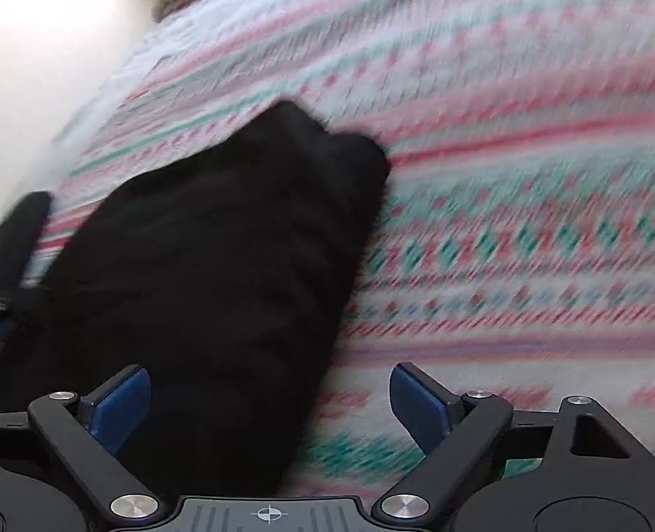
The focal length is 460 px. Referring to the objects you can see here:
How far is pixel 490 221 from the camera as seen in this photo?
0.188 m

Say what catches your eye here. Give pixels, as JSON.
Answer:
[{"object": "pants", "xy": [221, 278]}]

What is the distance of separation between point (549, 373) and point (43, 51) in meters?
1.864

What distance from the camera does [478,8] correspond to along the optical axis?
0.993ft

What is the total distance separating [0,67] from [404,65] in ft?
5.248

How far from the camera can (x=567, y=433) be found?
2.99 inches

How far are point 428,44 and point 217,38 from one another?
44.0 cm

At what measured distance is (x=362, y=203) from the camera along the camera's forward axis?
218mm

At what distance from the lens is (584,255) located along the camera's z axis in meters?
0.155

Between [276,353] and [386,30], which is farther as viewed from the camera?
[386,30]

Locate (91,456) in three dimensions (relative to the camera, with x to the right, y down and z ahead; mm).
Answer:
(-38, 32, 65)

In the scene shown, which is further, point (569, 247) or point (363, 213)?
point (363, 213)

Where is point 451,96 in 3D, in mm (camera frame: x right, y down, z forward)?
(74, -98, 251)

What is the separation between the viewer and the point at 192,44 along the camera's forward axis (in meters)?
0.690

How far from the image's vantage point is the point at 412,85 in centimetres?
28.0

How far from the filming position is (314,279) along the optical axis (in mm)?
195

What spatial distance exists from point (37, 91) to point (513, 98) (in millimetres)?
1690
